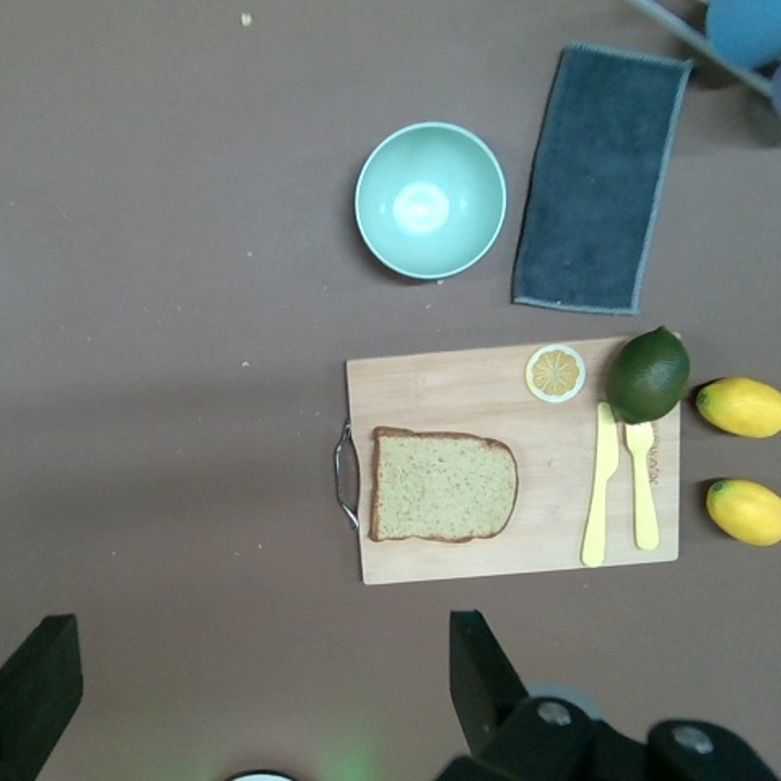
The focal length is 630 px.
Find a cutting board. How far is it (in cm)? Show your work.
Position in the image: (472, 391)
Edges: (360, 471), (594, 453)
Size in the image = √((594 − 360)² + (471 − 453)²) = 235 px
Physical size ≈ 23.6 cm
Depth = focal length × physical size ÷ size in the image = 630 × 23.6 ÷ 235 = 63.3 cm
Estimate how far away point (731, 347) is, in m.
0.624
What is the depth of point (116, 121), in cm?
59.7
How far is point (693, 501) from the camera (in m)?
0.649
